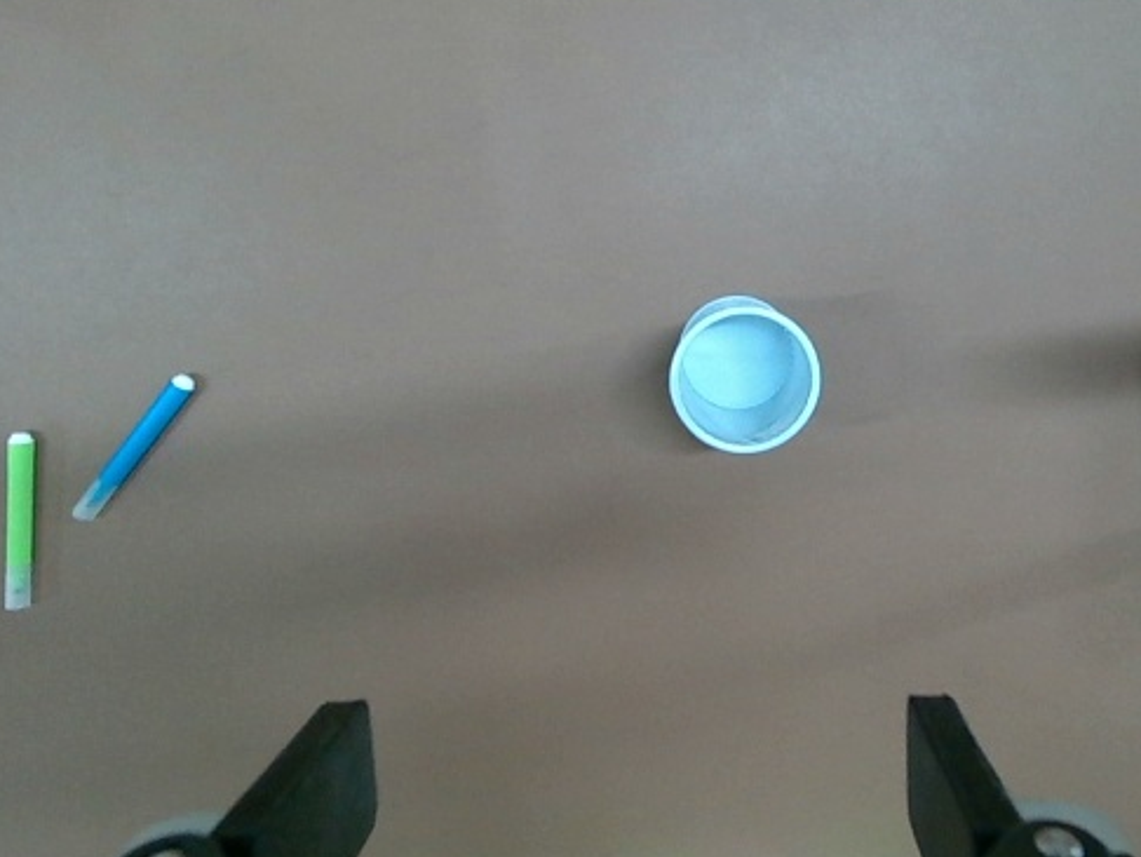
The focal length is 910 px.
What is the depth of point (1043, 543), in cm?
66.5
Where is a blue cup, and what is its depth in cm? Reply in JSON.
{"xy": [747, 374], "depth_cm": 63.8}
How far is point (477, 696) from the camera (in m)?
0.686
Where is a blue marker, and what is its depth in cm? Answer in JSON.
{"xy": [139, 444], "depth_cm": 64.4}
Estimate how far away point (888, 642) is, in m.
0.678
